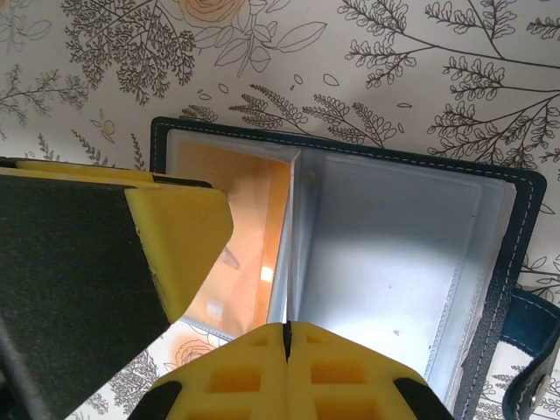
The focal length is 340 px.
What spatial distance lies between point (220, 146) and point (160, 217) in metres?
0.070

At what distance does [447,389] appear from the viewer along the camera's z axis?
5.34 inches

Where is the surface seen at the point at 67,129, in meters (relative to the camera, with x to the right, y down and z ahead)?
(-0.121, -0.045, 0.190)

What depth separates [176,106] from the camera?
6.29 inches

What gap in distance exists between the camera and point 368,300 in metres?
0.142

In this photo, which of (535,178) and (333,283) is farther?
(333,283)

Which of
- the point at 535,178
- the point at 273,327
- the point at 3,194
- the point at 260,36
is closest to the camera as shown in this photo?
the point at 3,194

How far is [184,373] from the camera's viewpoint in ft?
0.216

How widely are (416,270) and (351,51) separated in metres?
0.087

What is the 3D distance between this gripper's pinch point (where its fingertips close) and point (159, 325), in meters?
0.034

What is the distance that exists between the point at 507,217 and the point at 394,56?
69mm

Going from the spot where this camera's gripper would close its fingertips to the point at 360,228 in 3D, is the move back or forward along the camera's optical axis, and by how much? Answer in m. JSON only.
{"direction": "forward", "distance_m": 0.045}

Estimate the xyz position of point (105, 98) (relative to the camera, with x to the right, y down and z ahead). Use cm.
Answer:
(-9.2, -5.8, 17.5)

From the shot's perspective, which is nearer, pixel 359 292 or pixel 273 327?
pixel 273 327

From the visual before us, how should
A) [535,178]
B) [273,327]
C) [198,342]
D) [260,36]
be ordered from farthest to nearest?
[198,342]
[260,36]
[535,178]
[273,327]

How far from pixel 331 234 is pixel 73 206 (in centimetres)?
9.8

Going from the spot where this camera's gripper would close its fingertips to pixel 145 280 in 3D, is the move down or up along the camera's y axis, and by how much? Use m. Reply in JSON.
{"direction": "up", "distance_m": 0.019}

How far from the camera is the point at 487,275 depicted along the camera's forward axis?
12.3 cm

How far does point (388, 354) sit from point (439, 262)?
0.046m

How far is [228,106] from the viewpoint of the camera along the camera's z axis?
150 millimetres

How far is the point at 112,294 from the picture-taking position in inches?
2.98

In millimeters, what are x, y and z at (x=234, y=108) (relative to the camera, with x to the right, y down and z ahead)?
(-21, -44, 149)

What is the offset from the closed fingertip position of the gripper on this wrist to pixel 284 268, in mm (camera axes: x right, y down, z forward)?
(0, -11, 52)

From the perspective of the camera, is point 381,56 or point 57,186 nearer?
point 57,186

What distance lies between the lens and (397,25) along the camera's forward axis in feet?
0.389

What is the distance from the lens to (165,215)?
0.081 meters
